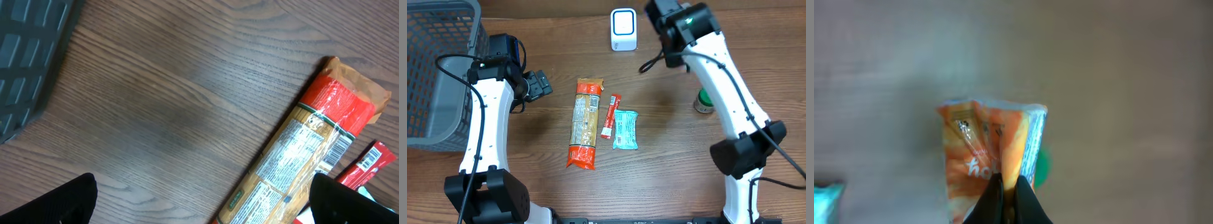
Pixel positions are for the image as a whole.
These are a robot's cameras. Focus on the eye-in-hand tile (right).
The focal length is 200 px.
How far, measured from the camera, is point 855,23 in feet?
0.864

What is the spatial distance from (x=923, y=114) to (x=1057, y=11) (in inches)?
12.25

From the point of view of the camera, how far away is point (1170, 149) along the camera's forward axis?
536 mm

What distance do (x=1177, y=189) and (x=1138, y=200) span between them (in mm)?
152

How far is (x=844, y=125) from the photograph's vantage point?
261 millimetres

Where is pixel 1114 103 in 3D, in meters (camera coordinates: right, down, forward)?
(0.235, -0.019, 0.458)

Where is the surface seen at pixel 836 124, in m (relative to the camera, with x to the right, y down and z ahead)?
(-0.226, 0.017, 0.258)

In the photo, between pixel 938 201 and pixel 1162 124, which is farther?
pixel 1162 124

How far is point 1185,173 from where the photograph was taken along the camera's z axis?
0.545 metres

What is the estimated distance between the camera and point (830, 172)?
0.842 feet

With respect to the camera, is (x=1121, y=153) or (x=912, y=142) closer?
(x=912, y=142)

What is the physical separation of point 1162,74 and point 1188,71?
0.371 feet

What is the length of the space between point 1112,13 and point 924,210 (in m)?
0.535

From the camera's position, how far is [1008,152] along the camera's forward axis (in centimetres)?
8.6

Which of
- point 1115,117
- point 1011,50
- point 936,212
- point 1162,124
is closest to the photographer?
point 936,212

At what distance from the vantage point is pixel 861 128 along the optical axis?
0.269 m

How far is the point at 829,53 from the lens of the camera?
0.832ft
